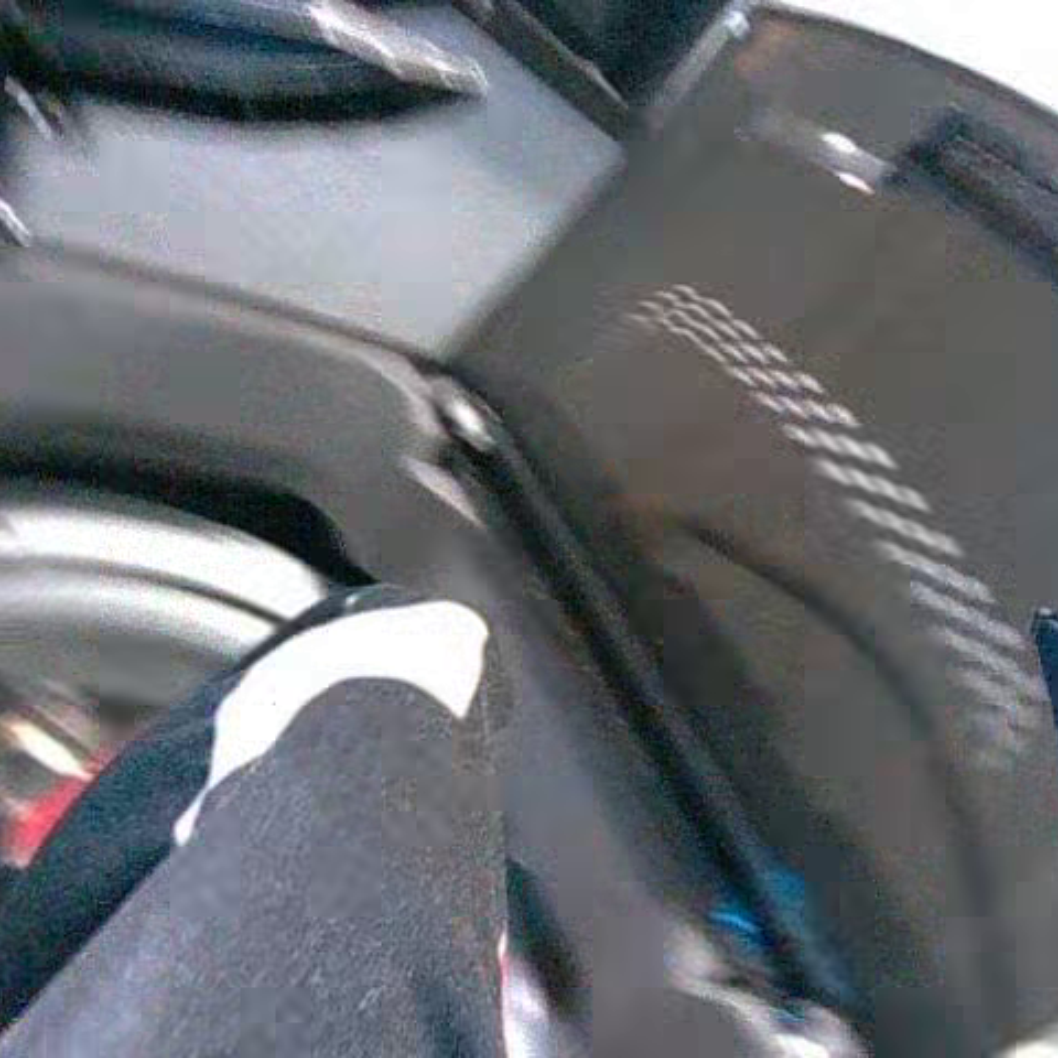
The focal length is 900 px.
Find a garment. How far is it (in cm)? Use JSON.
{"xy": [318, 913], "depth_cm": 6.1}
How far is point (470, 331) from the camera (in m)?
0.520
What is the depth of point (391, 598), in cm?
9.7
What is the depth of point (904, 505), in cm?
35.0
